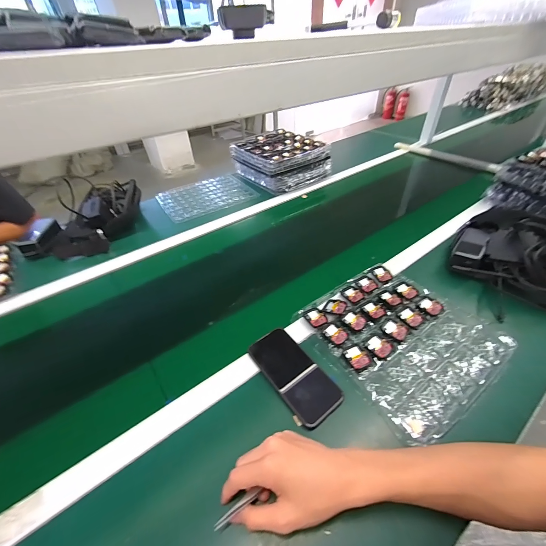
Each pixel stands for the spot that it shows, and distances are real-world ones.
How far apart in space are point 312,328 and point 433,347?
210 millimetres

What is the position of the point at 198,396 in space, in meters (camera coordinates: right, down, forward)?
(-0.119, 0.195, 0.429)

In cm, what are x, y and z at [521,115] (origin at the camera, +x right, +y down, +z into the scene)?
(178.2, -113.5, 195.0)

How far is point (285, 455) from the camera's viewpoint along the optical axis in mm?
299

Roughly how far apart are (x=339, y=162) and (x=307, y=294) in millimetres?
1191

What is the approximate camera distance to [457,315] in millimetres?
514

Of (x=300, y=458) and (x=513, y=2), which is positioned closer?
(x=300, y=458)

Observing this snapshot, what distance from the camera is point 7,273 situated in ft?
2.174

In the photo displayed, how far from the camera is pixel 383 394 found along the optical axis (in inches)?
16.24

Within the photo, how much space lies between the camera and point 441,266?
26.05 inches

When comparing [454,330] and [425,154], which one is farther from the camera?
[425,154]

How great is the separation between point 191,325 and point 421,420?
3.700ft

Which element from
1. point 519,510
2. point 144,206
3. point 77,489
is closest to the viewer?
point 519,510

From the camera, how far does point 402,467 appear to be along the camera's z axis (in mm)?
294

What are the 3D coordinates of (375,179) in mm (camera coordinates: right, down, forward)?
(528, -483, 1397)

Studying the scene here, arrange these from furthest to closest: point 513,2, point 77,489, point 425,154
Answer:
point 425,154
point 513,2
point 77,489

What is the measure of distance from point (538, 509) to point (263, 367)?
1.125 ft

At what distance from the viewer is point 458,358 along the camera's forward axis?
0.453 metres

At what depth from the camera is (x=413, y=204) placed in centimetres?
140.8

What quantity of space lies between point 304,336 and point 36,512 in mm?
419

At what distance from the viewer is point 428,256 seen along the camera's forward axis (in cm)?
69.8

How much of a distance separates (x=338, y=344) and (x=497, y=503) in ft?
0.828

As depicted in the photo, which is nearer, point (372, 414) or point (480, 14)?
point (372, 414)
